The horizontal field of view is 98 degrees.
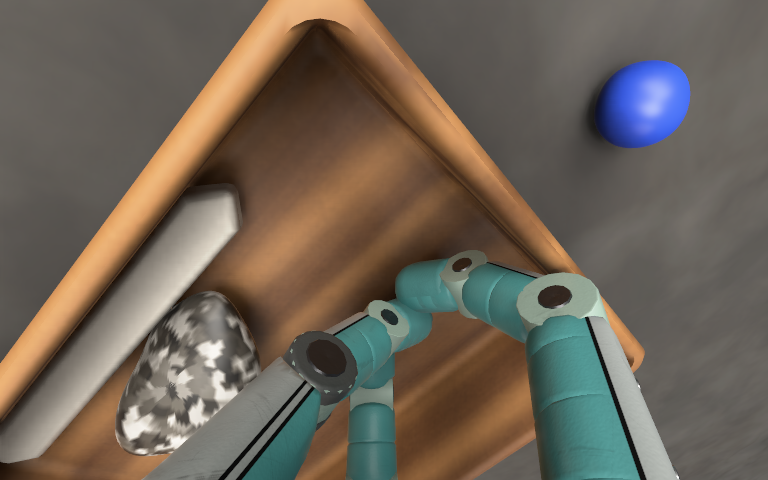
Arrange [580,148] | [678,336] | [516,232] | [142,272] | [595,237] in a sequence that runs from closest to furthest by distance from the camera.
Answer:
1. [516,232]
2. [142,272]
3. [580,148]
4. [595,237]
5. [678,336]

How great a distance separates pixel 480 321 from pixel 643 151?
9.5cm

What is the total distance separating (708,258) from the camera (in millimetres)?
172

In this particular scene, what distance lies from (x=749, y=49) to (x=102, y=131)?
0.702ft

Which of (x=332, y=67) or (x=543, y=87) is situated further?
(x=543, y=87)

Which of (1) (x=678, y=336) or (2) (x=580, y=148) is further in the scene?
(1) (x=678, y=336)

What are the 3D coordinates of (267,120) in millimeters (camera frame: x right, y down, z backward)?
(-33, -34, -95)

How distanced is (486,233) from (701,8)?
0.10m

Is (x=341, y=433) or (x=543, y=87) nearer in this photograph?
(x=543, y=87)

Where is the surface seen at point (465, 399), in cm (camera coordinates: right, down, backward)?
(3.7, 7.2, -15.1)

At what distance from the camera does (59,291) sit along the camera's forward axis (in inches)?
2.49

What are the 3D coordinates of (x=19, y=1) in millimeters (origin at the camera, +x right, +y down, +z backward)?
(-85, -55, -78)

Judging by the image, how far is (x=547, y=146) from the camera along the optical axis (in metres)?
0.12

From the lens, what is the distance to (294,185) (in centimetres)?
10.6

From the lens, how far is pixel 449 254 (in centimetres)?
13.1

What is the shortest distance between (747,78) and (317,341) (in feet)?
0.59

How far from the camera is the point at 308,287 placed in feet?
0.41

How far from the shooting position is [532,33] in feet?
0.34

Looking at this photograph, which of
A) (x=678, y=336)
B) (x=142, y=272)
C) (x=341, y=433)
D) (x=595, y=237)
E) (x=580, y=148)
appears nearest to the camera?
(x=142, y=272)

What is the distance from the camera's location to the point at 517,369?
0.14 m

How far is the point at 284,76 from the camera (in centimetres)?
9.0

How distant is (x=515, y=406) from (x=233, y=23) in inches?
6.32

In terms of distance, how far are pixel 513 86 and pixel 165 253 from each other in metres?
0.12
